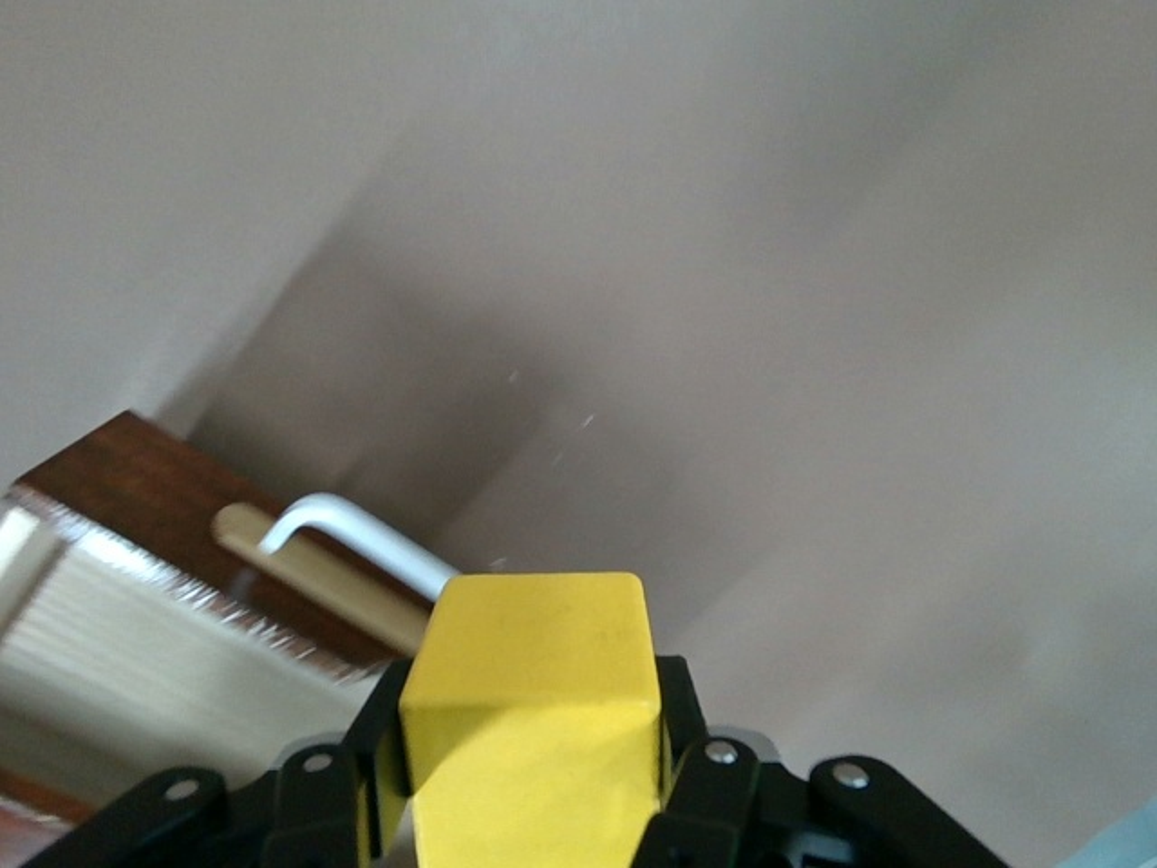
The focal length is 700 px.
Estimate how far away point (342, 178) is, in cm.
37.4
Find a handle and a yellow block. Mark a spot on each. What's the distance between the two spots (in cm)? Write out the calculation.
Handle: pixel (353, 539), depth ≈ 29.7 cm
Yellow block: pixel (536, 713), depth ≈ 13.5 cm
Gap in the image plane ≈ 8.9 cm
Depth gap = 29.7 − 13.5 = 16.2 cm
Total distance = √(gap in the image plane² + depth gap²) = √(8.9² + 16.2²) = 18.5 cm
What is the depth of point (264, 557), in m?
0.29
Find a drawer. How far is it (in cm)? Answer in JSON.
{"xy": [127, 632], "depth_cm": 33.6}
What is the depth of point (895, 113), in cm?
37.9
